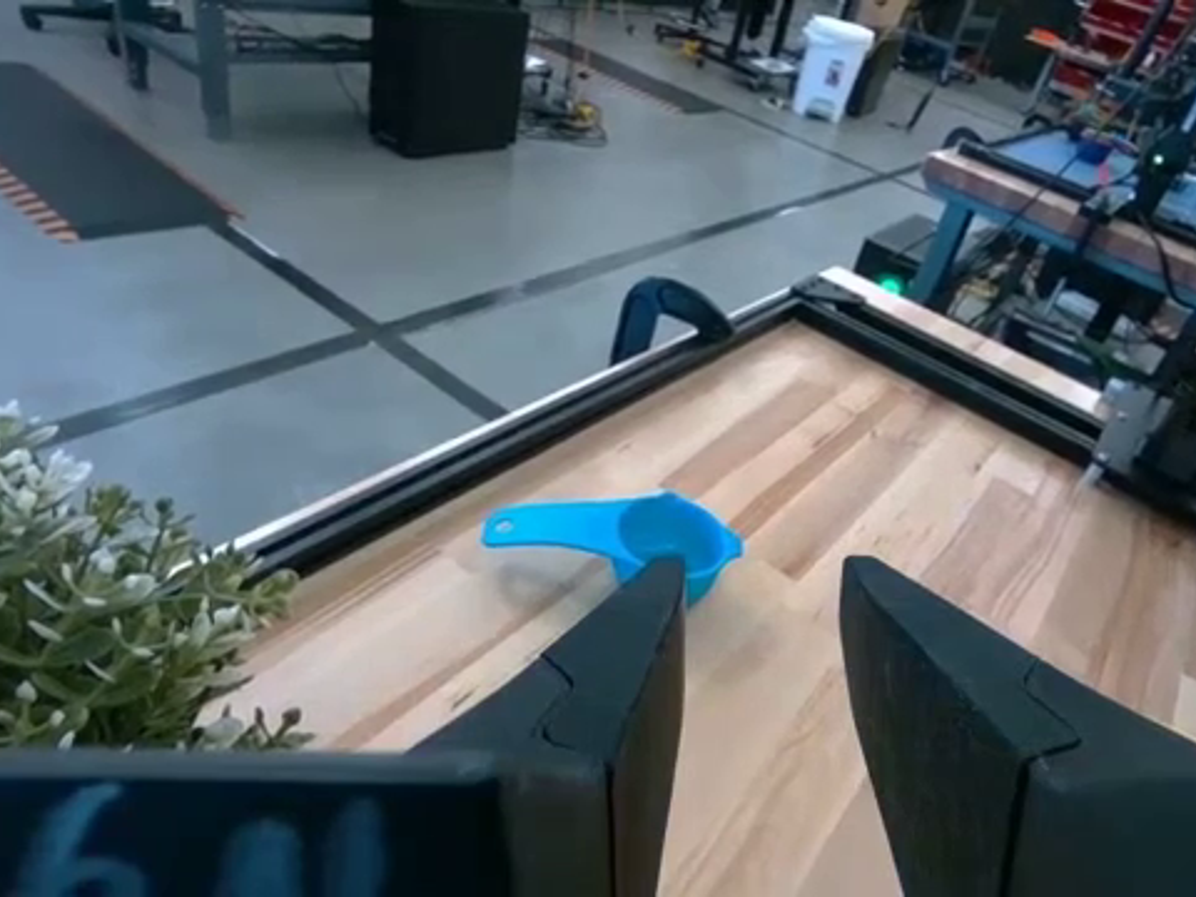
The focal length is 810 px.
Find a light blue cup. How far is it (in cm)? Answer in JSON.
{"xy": [636, 531], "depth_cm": 45.4}
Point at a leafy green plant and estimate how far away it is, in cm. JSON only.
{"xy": [78, 621], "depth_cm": 14.1}
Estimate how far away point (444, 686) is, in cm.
37.7
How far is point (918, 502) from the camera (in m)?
0.599
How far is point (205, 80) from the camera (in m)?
2.872
